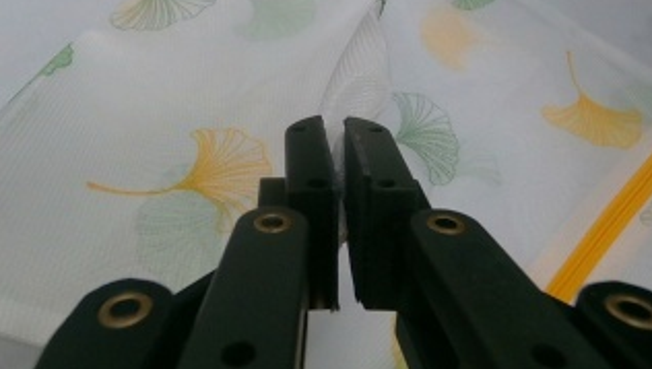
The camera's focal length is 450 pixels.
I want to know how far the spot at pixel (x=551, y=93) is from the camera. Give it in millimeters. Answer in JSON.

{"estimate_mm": 241}

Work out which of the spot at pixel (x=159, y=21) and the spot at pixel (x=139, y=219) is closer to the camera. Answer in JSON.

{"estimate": "spot at pixel (x=139, y=219)"}

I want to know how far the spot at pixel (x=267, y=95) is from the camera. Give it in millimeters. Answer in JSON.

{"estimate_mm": 217}

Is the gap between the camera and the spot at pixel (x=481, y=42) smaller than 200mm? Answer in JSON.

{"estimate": false}

